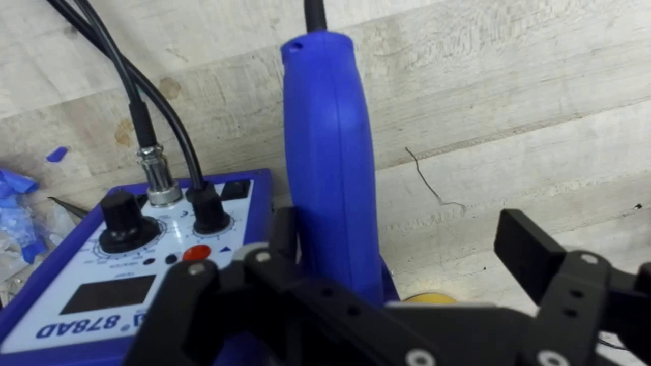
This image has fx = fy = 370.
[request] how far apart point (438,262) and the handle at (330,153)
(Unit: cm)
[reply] 19.1
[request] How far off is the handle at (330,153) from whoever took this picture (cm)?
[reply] 14.1
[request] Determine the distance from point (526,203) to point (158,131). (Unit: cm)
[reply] 26.0
